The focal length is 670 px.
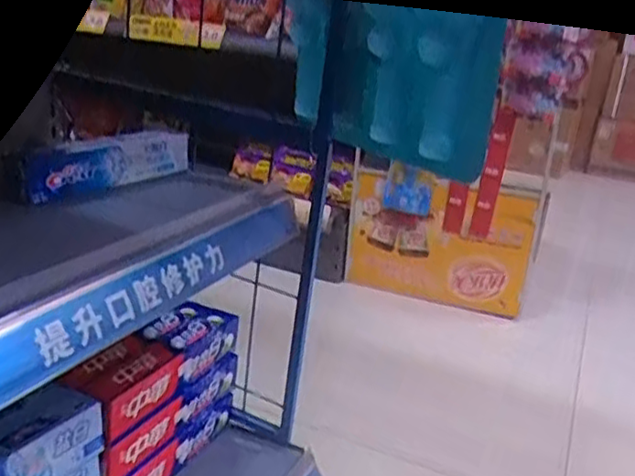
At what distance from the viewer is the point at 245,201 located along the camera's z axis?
0.653 m

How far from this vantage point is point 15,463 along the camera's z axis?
1.660 feet

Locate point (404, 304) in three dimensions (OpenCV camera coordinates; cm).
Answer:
(21.7, 16.5, 167.5)

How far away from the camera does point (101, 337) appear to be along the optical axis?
422 millimetres

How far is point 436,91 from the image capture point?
567mm

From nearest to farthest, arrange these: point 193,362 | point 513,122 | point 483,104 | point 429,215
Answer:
point 483,104
point 193,362
point 513,122
point 429,215

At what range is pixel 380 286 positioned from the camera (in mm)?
1672

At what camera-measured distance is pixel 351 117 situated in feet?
2.214

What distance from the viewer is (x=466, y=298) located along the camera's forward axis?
62.86 inches

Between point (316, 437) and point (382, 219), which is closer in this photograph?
point (316, 437)

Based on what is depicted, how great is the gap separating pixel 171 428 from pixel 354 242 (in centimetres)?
99.1

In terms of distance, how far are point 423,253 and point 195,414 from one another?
96.8cm

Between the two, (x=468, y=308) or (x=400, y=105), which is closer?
(x=400, y=105)

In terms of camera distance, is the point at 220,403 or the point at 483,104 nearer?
the point at 483,104

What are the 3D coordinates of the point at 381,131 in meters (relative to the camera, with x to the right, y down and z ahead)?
(0.061, -0.103, 0.648)

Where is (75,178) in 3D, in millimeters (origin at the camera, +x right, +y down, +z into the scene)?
(-211, -51, 587)

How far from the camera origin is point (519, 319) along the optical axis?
1.590 meters

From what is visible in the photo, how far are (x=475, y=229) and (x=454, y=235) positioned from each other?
0.050 metres

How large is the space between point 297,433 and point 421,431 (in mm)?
213

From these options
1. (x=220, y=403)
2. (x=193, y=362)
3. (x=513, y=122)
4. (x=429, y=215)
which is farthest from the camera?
(x=429, y=215)

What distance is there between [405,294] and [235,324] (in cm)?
94.1

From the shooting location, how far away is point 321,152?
662 millimetres

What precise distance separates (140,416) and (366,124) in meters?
0.351
